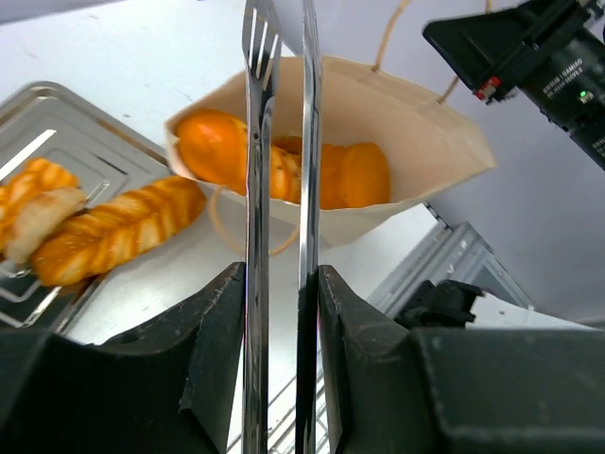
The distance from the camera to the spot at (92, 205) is 52 centimeters.
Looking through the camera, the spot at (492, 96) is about 31 centimeters away.
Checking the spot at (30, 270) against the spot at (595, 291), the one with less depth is the spot at (30, 270).
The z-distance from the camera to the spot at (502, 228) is 75 centimeters.
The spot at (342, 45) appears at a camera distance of 75 centimeters.
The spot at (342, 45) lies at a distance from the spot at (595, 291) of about 68 centimeters.
